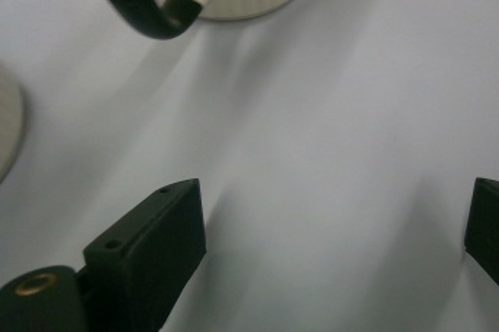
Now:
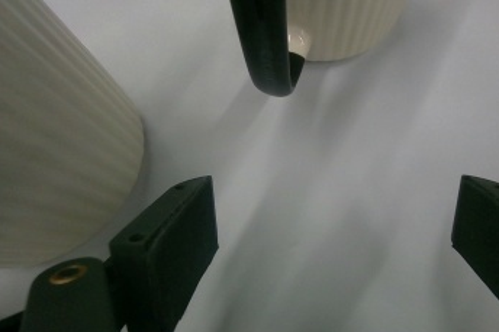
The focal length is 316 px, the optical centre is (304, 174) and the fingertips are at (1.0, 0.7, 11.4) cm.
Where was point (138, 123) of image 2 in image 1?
[16, 95]
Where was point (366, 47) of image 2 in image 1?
[282, 0]
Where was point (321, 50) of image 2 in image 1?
[228, 4]
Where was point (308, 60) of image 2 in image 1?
[213, 15]
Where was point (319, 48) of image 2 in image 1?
[227, 3]
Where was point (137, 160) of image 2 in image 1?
[10, 135]
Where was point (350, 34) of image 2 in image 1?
out of view
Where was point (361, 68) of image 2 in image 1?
[283, 24]
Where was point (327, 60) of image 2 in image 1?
[238, 16]
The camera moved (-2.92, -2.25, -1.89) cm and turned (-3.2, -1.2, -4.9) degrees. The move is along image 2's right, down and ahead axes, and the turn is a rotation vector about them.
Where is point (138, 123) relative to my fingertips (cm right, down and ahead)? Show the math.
Match in image 1: (16, 95)
Lens distortion: small
With the camera's turn undone = (16, 95) rotated by (3.2, 1.2, 4.9) degrees = (31, 53)
Parallax in x = 31 − 138 = -107 px
Pixels from centre = 31 − 304 = -273 px
Depth = (focal length × move right − pixels from centre × move ahead) / parallax = (316 × (-2.92) − (-273) × (-1.89)) / (-107) = (-922.72 − 515.97) / (-107) = -1438.69 / (-107) = 13.4 cm
Right of the camera = (x − centre x) × depth / focal length = (138 − 304) × 13.4 / 316 = -7.0 cm
Down from the camera = (y − centre y) × depth / focal length = (123 − 174) × 13.4 / 316 = -2.2 cm
From the fingertips = (right, down, depth) − fingertips = (-7.0, -2.2, 13.4) − (1.0, 0.7, 11.4) = (-8.0, -2.9, 2.0) cm
If I closed now, would that point be between the fingertips? no
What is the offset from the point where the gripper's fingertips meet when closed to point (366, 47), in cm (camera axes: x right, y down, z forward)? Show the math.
Match in image 1: (282, 0)
Lens distortion: small
With the camera's turn undone = (282, 0) rotated by (3.2, 1.2, 4.9) degrees = (304, -25)
Parallax in y = -25 − 47 = -72 px
Pixels from centre = -25 − 174 = -199 px
Depth = (focal length × move down − pixels from centre × move ahead) / parallax = (316 × (-2.25) − (-199) × (-1.89)) / (-72) = (-711 − 376.11) / (-72) = -1087.11 / (-72) = 15.1 cm
Right of the camera = (x − centre x) × depth / focal length = (366 − 304) × 15.1 / 316 = 3.0 cm
Down from the camera = (y − centre y) × depth / focal length = (47 − 174) × 15.1 / 316 = -6.1 cm
From the fingertips = (right, down, depth) − fingertips = (3.0, -6.1, 15.1) − (1.0, 0.7, 11.4) = (2.0, -6.8, 3.7) cm
If I closed now, would that point be between the fingertips? no
